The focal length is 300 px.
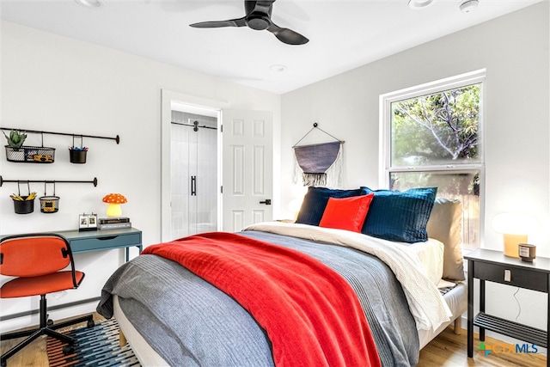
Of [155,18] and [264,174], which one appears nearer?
[155,18]

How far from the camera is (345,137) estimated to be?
3477 mm

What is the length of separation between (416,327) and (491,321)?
938mm

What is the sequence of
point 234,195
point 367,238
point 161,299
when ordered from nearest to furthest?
1. point 161,299
2. point 367,238
3. point 234,195

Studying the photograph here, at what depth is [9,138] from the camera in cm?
236

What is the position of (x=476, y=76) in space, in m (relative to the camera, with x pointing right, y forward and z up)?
(1.71, 2.52, 0.91)

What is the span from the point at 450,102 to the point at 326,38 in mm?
1271

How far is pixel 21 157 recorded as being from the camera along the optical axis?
2385 millimetres

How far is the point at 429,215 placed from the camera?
2.27 meters

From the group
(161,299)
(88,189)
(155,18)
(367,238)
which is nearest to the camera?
(161,299)

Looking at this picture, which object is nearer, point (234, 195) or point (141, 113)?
point (141, 113)

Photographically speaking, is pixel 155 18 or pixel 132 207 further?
pixel 132 207

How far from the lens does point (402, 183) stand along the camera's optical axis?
118 inches

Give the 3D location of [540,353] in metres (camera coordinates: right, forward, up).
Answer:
(1.85, 2.07, -1.19)

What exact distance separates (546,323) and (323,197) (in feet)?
6.09

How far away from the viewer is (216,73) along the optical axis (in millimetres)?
3549

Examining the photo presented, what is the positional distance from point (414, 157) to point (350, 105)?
96 cm

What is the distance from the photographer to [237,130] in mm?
3799

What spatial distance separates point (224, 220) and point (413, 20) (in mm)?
2833

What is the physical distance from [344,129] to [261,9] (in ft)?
6.32

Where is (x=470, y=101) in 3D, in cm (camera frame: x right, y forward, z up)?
(170, 257, 71)

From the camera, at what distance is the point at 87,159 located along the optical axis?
2811mm

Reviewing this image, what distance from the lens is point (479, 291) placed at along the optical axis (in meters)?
2.40
